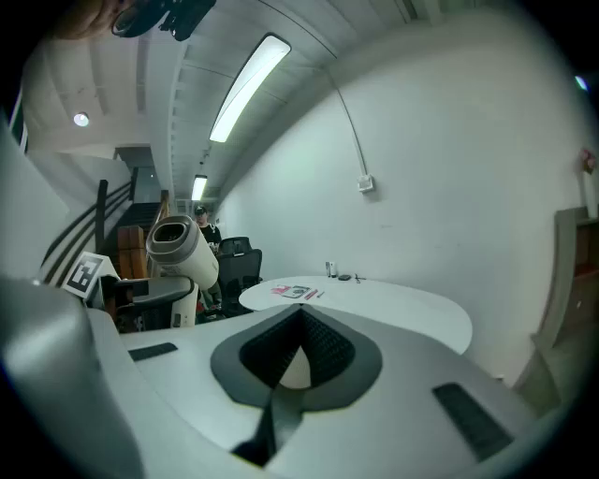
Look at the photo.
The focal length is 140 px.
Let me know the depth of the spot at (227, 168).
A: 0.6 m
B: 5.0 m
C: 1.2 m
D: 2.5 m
D
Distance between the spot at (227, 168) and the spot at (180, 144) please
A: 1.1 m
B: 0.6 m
A
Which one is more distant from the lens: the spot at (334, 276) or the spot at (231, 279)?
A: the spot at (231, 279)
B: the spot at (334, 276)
A
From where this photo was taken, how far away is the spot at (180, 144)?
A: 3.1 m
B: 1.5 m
B
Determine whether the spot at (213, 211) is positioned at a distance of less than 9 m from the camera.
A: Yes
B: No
A
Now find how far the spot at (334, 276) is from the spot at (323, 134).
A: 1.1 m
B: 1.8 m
A
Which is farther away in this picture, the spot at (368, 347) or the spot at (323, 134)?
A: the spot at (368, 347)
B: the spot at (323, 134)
B
